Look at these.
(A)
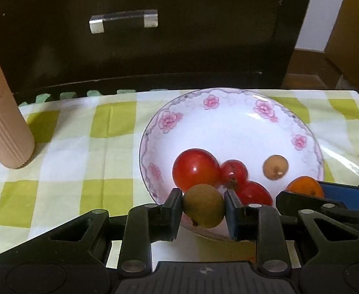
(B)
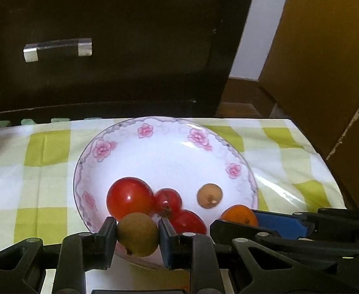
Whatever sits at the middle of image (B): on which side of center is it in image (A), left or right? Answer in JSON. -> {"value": "right"}
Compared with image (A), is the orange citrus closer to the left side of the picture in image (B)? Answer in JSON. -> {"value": "yes"}
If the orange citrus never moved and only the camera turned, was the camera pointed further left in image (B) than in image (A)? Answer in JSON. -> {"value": "no"}
